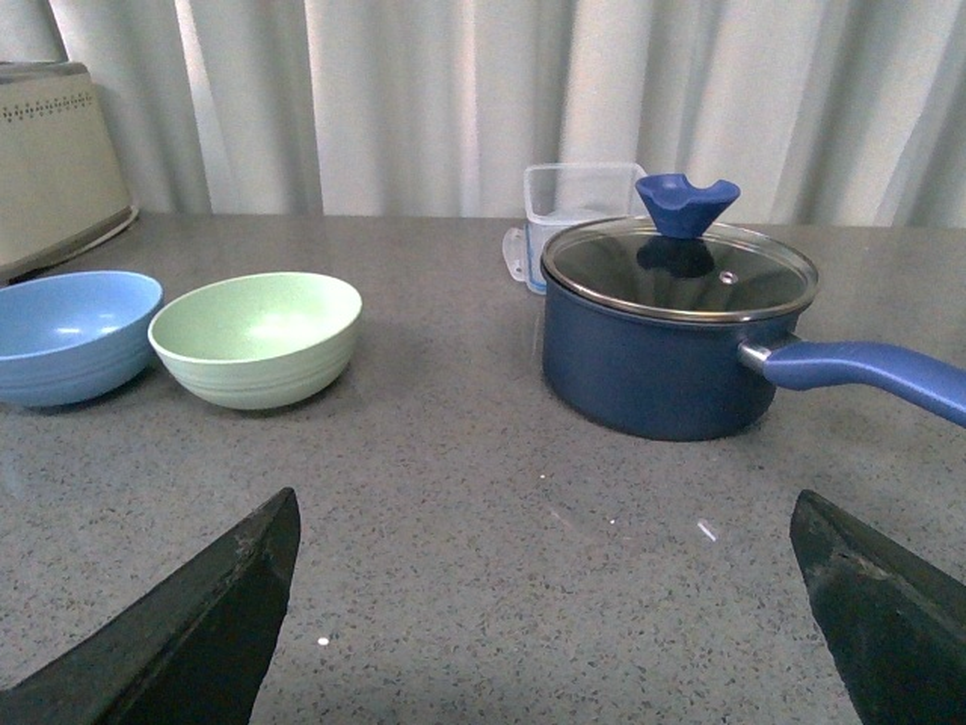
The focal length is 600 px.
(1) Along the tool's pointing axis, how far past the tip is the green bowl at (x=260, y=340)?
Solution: 32.9 cm
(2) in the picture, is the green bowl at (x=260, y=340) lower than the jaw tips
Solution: no
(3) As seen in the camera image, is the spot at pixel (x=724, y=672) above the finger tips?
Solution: no
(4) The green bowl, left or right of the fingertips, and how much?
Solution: left: 17.9 cm
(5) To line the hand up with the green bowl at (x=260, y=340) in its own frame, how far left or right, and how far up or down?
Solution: left: 17.9 cm, then down: 13.9 cm
